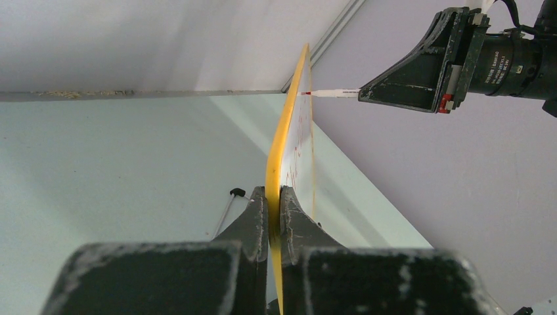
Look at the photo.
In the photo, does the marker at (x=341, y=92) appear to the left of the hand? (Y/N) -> N.
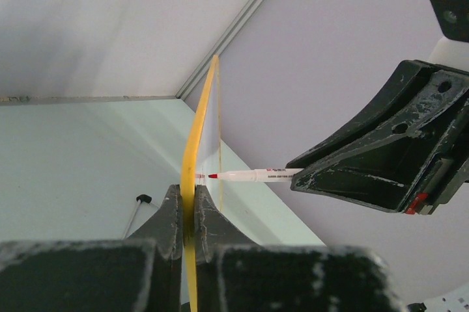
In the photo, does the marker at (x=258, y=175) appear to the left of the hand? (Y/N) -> N.
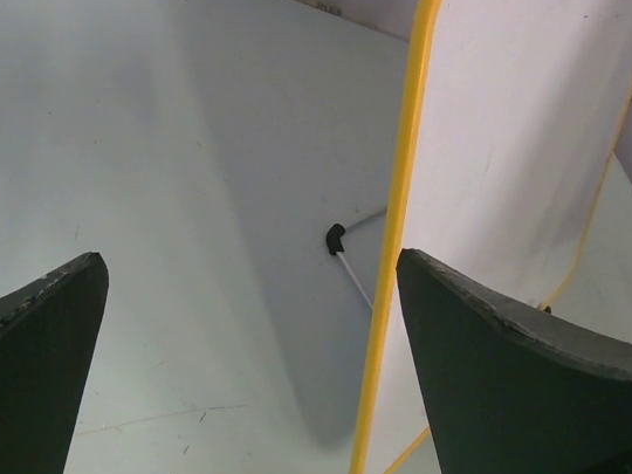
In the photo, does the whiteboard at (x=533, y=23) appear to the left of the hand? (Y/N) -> N.
